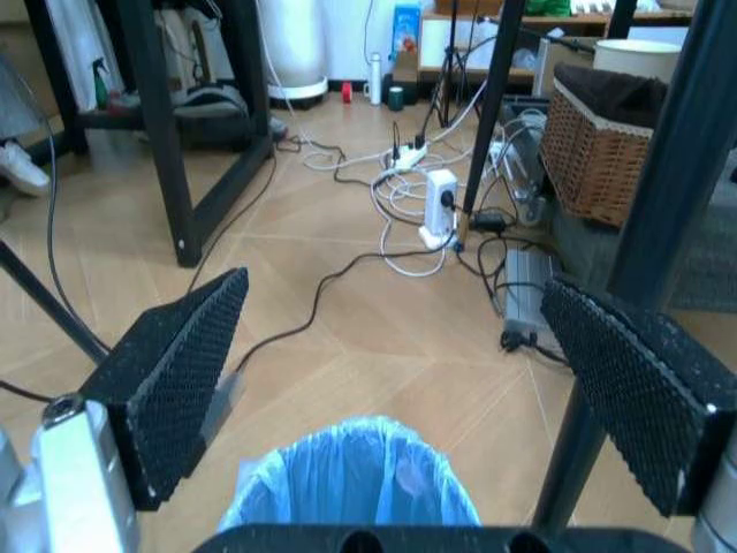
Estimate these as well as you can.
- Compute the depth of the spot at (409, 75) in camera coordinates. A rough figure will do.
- 2.18 m
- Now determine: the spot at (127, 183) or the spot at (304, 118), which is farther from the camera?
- The spot at (304, 118)
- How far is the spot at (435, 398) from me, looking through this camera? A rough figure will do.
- 0.74 m
